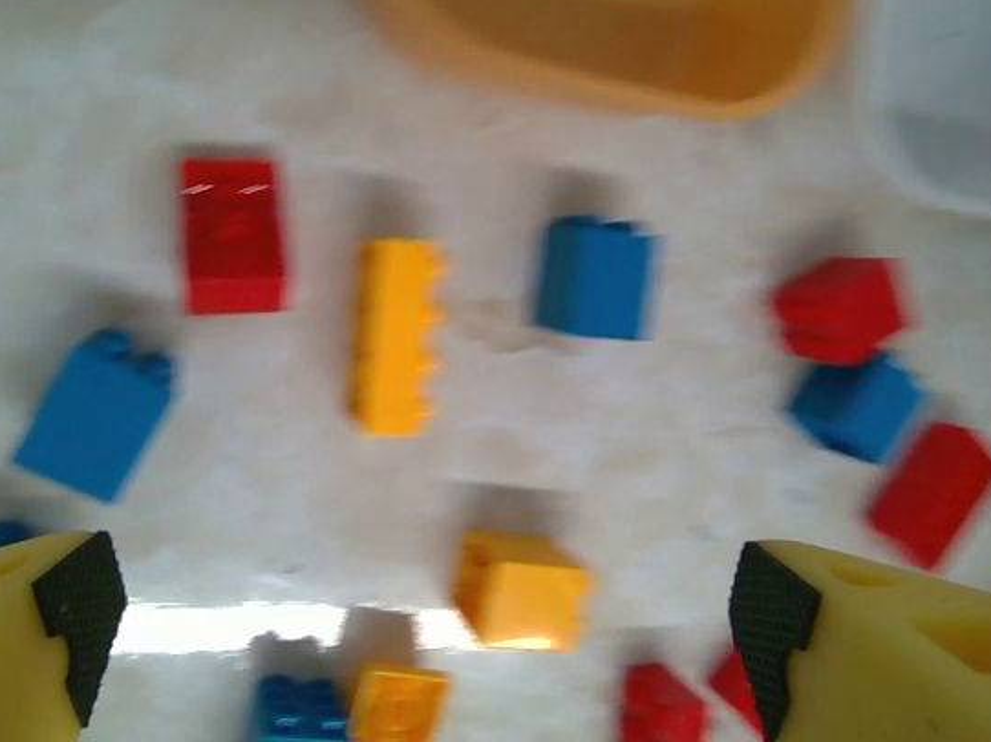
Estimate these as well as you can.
If a laser pointer held at the red lego at x=948, y=472 put its dot on the yellow lego at x=399, y=267, in which direction across the image was it shining, left or right?
a) right b) left
b)
Viewing this photo on a small screen that starts at the top and scrolls down, which of the yellow lego at x=399, y=267 or the red lego at x=948, y=472 comes into view last?
a) the red lego b) the yellow lego
a)
To widen the gap between the yellow lego at x=399, y=267 and the red lego at x=948, y=472 by nudging only the red lego at x=948, y=472, which side of the red lego at x=948, y=472 do you touch, left or right, in the camera's view?
a) right b) left
b)
